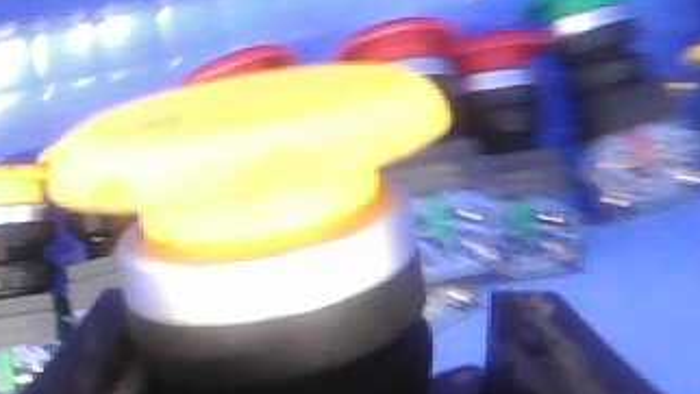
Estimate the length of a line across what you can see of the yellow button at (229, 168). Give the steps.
Physical size ≈ 3.3 cm
Opposite edges: (61, 206), (449, 119)
Size in the image = √((449 - 61)² + (206 - 119)²) = 398 px
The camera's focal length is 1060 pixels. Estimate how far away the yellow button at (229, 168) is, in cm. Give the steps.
Depth = focal length × physical size / size in the image = 1060 × 3.3 / 398 = 8.8 cm
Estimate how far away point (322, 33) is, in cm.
36.8
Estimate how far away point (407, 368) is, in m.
0.089
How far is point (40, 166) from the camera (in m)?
0.328
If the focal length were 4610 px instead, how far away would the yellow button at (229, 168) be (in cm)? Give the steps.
Depth = focal length × physical size / size in the image = 4610 × 3.3 / 398 = 38.2 cm
